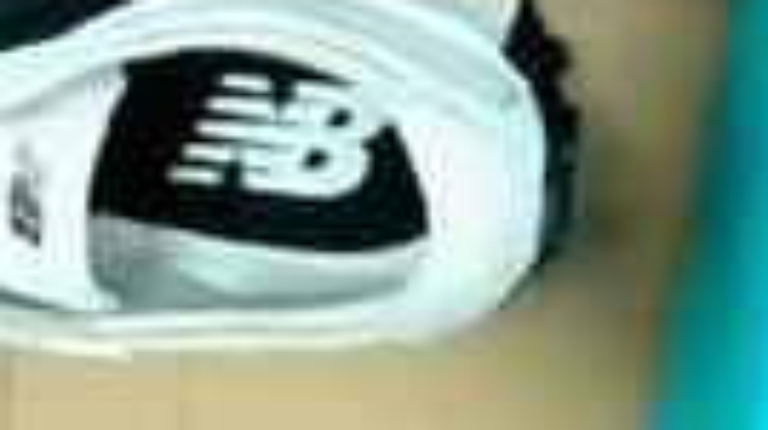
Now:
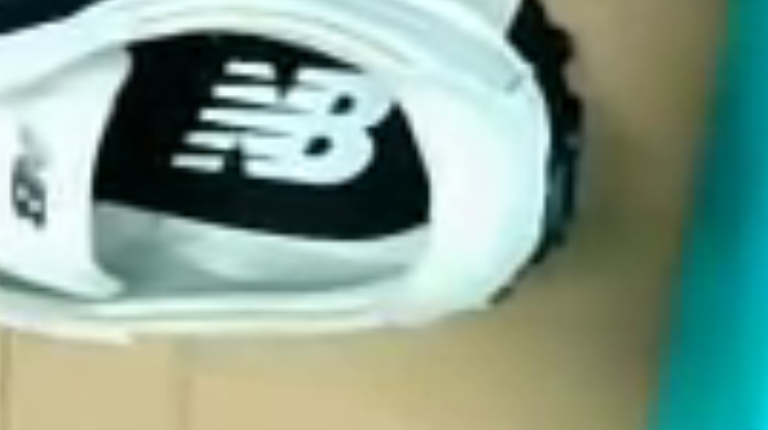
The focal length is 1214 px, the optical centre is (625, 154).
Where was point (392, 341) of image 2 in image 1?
[390, 355]
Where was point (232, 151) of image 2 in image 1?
[229, 164]
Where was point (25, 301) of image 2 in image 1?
[24, 317]
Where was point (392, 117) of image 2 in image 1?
[387, 133]
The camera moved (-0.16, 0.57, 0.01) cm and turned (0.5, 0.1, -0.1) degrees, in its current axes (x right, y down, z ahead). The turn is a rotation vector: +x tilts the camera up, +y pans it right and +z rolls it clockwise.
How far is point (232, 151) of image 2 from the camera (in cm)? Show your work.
Match in image 1: (229, 164)
Lens distortion: too large to triangulate
Depth by eye ≈ 30.0 cm
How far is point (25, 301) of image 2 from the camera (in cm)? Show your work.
Match in image 1: (24, 317)
Lens distortion: too large to triangulate
Depth by eye ≈ 25.1 cm
